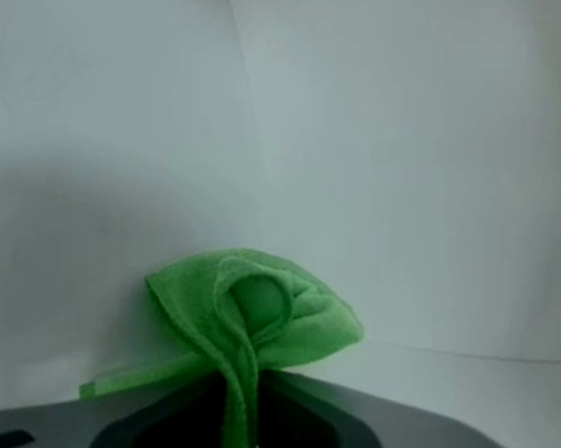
3D dist the green cloth seen at (x=254, y=312) to the spot at pixel (x=144, y=271) (mm):
58
depth diff the spot at pixel (x=348, y=301) - the spot at pixel (x=104, y=180) (mm):
87
